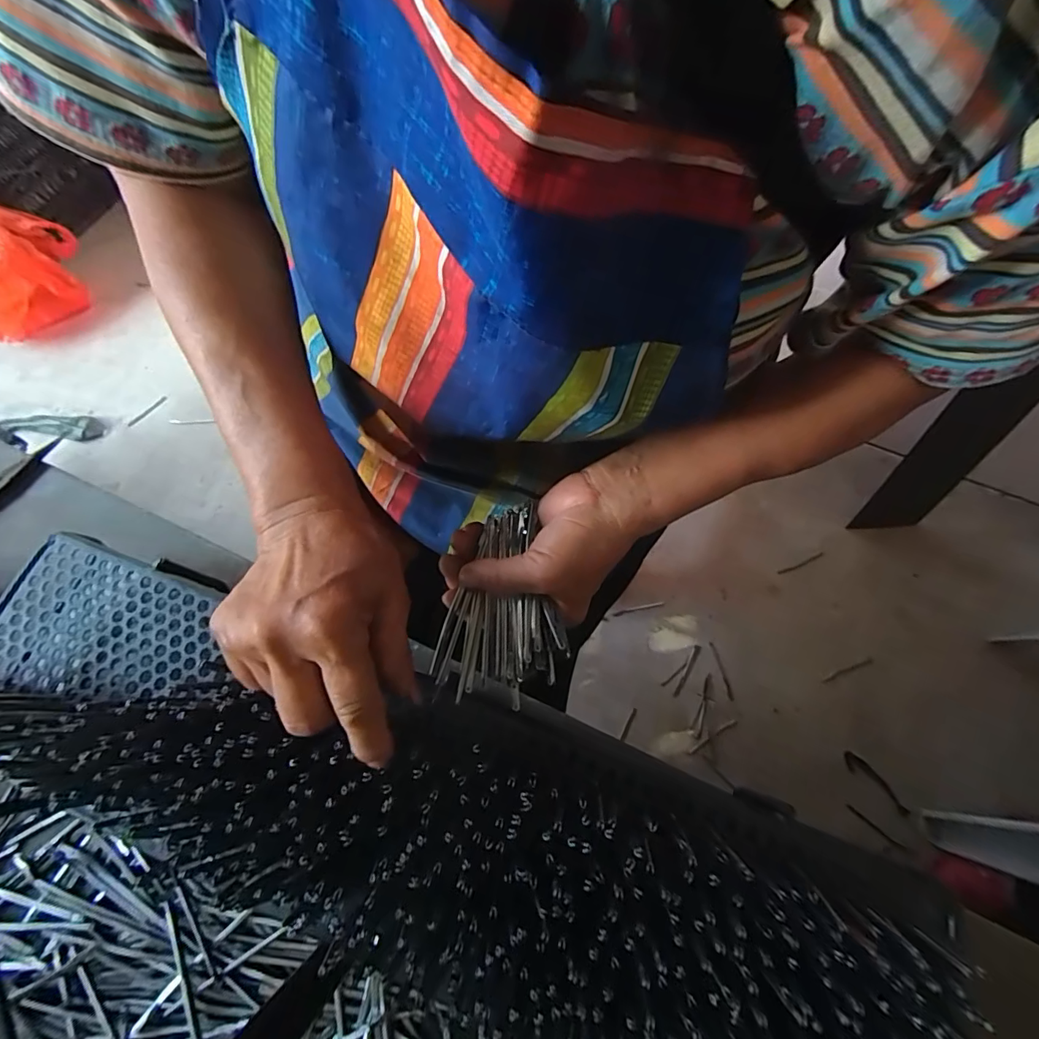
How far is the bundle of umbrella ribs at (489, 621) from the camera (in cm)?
29.5
